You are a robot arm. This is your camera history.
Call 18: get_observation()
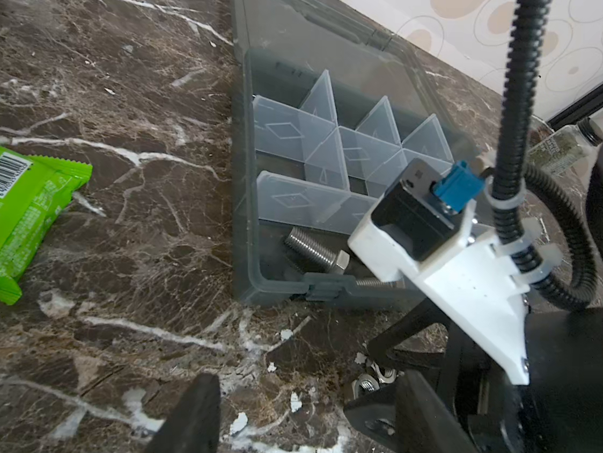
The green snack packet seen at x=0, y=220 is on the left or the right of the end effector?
left
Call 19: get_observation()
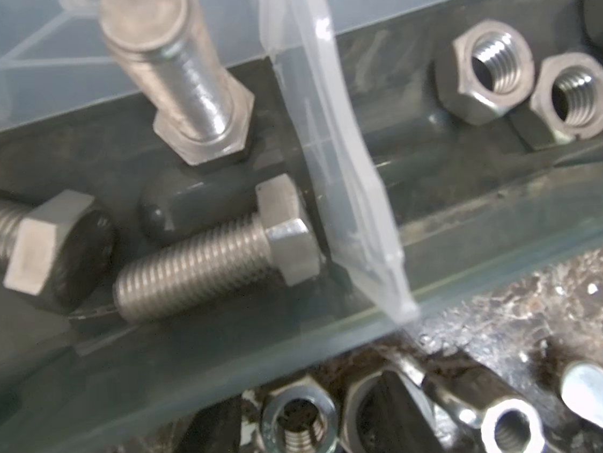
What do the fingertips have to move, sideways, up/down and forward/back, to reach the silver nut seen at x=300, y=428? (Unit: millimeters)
left: 1, then down: 14, then forward: 1
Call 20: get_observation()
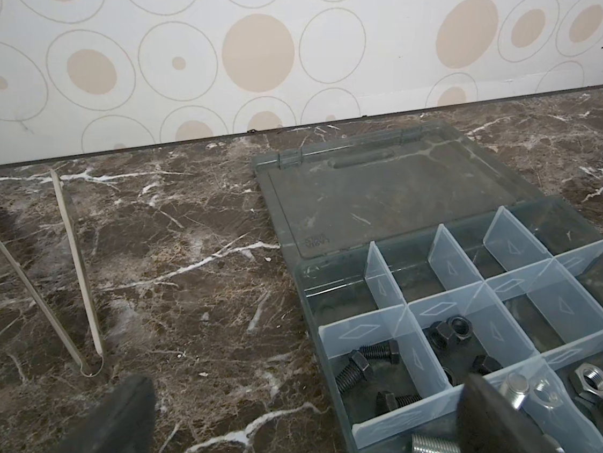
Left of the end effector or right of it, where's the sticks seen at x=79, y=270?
left
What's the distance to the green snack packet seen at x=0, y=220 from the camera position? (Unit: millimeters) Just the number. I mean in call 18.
181
